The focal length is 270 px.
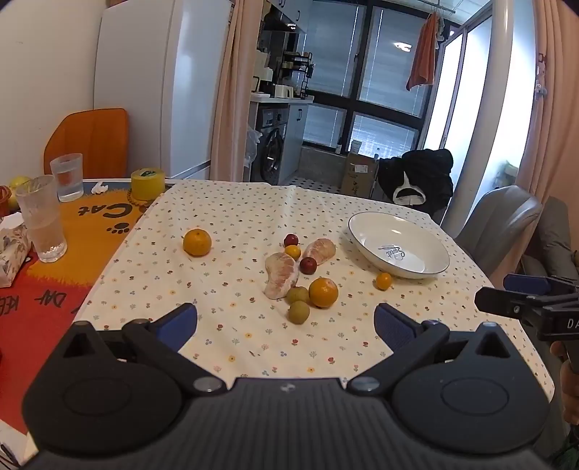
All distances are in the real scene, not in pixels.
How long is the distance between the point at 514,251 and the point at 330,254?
4.072ft

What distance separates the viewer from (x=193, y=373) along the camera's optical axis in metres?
0.06

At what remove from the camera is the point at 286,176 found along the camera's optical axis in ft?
8.93

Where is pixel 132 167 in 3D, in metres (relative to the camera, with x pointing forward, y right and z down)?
(1.022, -0.682, -0.329)

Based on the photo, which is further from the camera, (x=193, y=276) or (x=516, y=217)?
(x=516, y=217)

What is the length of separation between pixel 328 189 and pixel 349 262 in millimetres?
2523

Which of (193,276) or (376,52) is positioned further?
(376,52)

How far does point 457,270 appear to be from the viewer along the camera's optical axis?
1.569 ft

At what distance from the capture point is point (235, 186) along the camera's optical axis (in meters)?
0.65

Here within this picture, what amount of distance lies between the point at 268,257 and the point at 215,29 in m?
1.13

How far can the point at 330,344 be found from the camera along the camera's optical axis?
29.6 centimetres

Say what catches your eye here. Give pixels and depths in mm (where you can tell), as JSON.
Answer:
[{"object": "yellow tape roll", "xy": [147, 183], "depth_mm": 516}, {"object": "grey chair", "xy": [496, 224], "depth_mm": 1028}, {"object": "tissue pack", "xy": [11, 253]}]

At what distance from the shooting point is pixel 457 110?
1539 mm

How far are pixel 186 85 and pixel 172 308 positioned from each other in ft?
3.19

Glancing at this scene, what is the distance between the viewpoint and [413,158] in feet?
4.26

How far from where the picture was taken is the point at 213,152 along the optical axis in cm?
128.3

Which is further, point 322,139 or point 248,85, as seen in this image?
point 322,139

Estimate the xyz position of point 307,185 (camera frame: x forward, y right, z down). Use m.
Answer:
(2.854, 0.221, -0.607)
